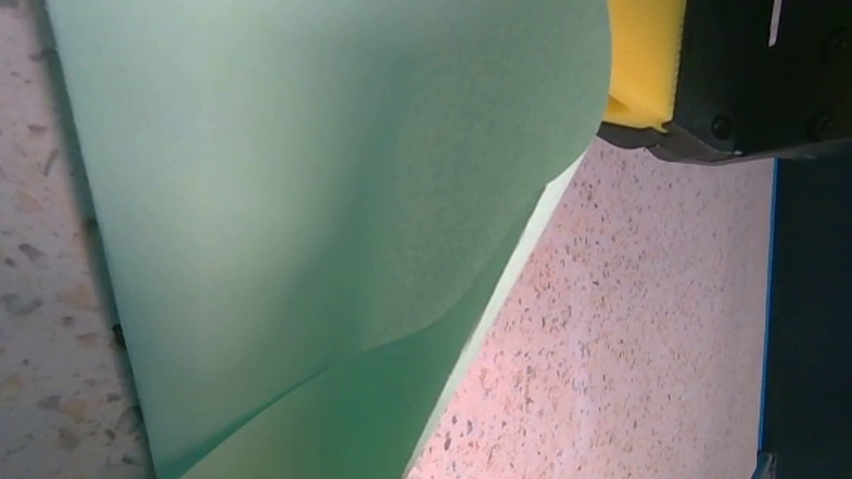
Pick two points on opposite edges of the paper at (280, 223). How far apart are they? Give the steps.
Real span: about 7.3 cm
Edge pixels: (109, 263), (580, 154)
Span in the image = sqrt((580 - 109)^2 + (263 - 154)^2) = 483 px
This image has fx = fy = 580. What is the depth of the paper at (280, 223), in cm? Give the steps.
Distance from the camera = focal length * real span / span in the image = 580 * 7.3 / 483 = 8.8 cm
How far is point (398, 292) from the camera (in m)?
0.10
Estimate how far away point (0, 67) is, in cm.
6.6
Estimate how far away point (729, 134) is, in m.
0.13
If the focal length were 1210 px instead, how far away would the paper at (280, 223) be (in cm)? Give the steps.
Distance from the camera = focal length * real span / span in the image = 1210 * 7.3 / 483 = 18.3 cm
